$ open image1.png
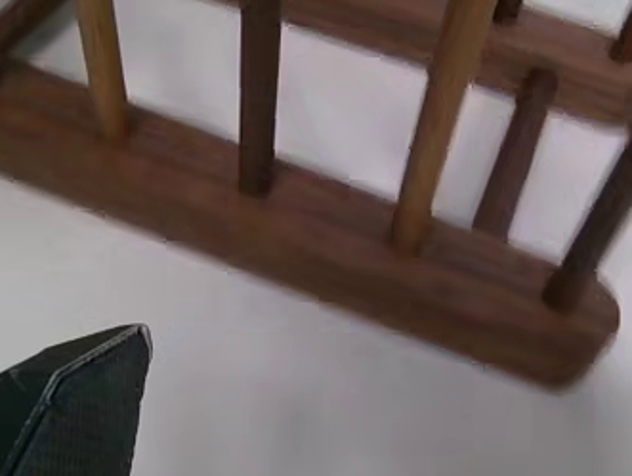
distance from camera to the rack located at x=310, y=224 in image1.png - 0.170 meters
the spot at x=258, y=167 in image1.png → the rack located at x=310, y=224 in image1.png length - 0.017 meters
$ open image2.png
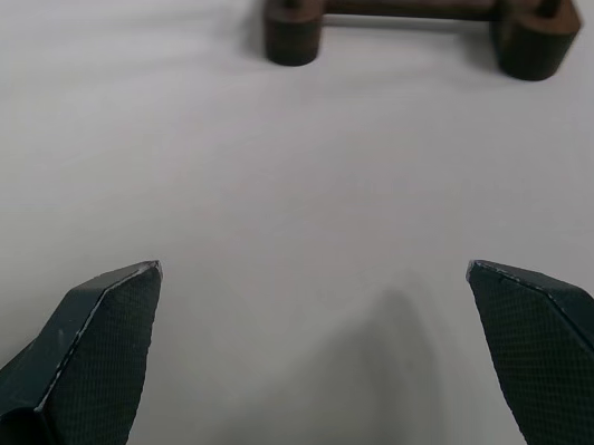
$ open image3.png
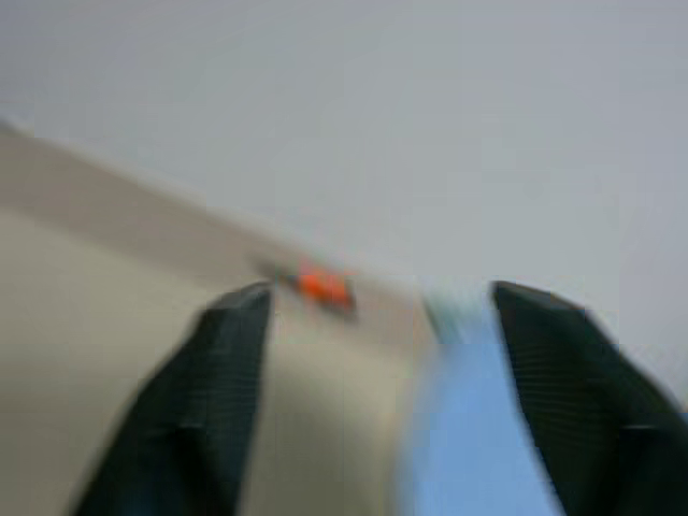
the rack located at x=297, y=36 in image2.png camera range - 0.173 meters
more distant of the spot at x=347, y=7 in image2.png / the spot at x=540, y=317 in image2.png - the spot at x=347, y=7 in image2.png
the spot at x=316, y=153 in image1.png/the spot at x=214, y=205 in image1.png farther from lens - the spot at x=316, y=153 in image1.png
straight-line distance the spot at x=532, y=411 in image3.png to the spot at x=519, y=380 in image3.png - 0.008 meters
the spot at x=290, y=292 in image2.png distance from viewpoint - 0.122 meters
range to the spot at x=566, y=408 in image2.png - 0.069 meters
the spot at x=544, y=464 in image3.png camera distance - 0.078 meters
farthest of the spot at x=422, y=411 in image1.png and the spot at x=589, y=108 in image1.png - the spot at x=589, y=108 in image1.png
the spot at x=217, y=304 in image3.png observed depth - 0.082 meters
